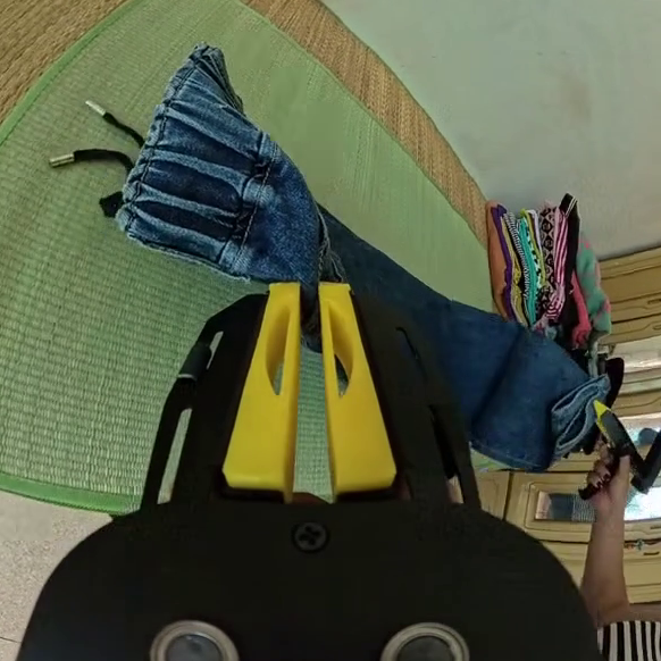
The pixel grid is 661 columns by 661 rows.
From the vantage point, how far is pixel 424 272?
67.2 cm

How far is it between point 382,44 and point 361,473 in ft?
3.24

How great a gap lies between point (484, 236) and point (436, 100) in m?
0.51

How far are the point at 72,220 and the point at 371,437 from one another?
1.002ft

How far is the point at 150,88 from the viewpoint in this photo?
26.8 centimetres

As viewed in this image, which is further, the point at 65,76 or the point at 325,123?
the point at 325,123

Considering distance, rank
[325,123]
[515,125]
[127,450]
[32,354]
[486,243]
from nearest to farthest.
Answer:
1. [32,354]
2. [127,450]
3. [325,123]
4. [515,125]
5. [486,243]

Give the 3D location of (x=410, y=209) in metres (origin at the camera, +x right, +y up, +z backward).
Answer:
(0.181, 0.264, -0.664)

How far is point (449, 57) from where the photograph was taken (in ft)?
2.10

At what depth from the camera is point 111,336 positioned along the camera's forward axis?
24.3 centimetres

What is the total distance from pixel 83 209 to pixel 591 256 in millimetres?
1694

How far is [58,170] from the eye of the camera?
204 mm

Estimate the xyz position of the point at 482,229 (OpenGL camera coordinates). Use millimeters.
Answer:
(568, 360, -1077)

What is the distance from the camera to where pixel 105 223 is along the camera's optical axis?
240mm

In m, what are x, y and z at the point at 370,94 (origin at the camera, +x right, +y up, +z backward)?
(0.102, 0.540, -0.612)

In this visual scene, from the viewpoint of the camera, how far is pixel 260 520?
53 millimetres

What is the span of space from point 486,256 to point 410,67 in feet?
2.24

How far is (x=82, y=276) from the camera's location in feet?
0.74

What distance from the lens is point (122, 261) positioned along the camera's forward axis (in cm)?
25.2

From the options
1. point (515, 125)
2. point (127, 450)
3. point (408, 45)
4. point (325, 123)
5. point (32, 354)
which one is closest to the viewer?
point (32, 354)

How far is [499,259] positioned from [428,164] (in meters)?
0.48

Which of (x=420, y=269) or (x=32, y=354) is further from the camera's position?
(x=420, y=269)
